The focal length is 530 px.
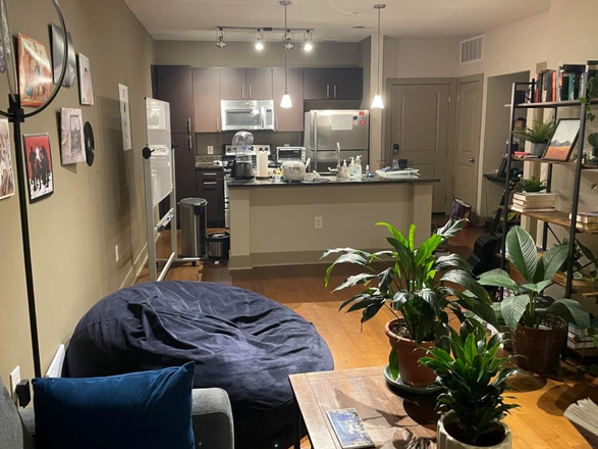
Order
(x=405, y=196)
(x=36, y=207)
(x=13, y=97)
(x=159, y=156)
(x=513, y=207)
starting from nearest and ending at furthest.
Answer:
(x=13, y=97), (x=36, y=207), (x=513, y=207), (x=159, y=156), (x=405, y=196)

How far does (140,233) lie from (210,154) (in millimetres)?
2581

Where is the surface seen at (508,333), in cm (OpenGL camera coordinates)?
(113, -58, -289)

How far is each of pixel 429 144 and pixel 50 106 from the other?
19.9 feet

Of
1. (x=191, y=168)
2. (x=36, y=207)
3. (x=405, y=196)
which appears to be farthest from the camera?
(x=191, y=168)

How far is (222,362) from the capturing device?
250 centimetres

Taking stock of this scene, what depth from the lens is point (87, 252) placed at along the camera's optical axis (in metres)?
3.50

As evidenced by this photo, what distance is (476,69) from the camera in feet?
23.7

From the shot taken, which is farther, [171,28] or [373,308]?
[171,28]

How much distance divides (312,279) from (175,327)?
244 cm

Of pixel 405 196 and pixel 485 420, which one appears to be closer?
pixel 485 420

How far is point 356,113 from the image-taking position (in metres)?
7.34

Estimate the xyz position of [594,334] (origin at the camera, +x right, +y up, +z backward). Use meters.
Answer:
(1.63, -0.60, -2.98)

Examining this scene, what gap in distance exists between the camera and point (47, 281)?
2.69 m

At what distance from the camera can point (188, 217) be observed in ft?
18.8

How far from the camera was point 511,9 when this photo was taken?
18.4 ft

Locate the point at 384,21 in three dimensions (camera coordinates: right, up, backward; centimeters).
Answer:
(100, 237, -627)

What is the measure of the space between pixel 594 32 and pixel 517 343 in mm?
2363

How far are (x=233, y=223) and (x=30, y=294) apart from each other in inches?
139

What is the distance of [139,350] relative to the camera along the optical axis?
2513 mm

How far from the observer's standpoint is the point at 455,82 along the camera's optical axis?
25.4 feet

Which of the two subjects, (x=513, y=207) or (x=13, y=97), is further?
(x=513, y=207)

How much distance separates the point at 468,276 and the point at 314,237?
3829mm
